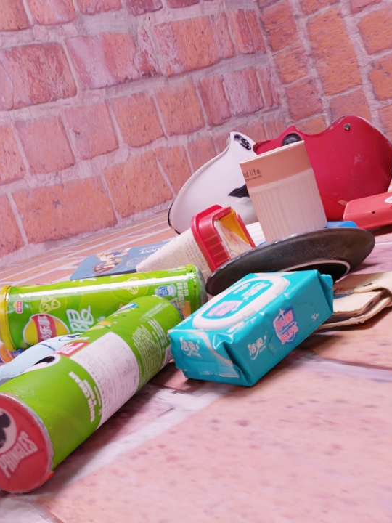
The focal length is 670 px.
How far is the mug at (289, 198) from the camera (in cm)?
82.2
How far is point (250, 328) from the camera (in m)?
0.535
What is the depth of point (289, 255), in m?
0.665
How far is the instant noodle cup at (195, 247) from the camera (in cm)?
82.8
